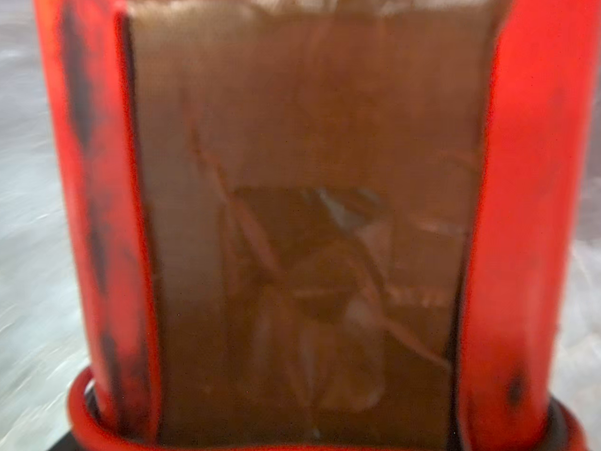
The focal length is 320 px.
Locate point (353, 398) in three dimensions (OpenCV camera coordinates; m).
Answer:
(0.012, 0.036, 0.074)

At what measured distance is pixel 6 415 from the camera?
17.6 centimetres

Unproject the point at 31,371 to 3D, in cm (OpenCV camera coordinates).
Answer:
(-13.0, 6.5, 16.6)

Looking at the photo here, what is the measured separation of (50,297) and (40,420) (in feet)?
0.220

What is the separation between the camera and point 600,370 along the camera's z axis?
0.122 meters

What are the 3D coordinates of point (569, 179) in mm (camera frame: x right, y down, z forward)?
(90, -15, 102)

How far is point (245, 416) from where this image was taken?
0.076m

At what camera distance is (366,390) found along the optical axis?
74mm

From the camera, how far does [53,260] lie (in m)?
0.146

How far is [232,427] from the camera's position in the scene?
77 mm

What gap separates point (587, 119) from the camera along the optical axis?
9.7 cm

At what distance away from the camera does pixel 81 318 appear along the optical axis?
6.00 inches

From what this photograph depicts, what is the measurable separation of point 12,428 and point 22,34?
0.587 ft

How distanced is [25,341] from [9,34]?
0.415ft

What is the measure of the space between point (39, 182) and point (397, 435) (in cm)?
15.7

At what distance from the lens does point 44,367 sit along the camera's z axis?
164mm
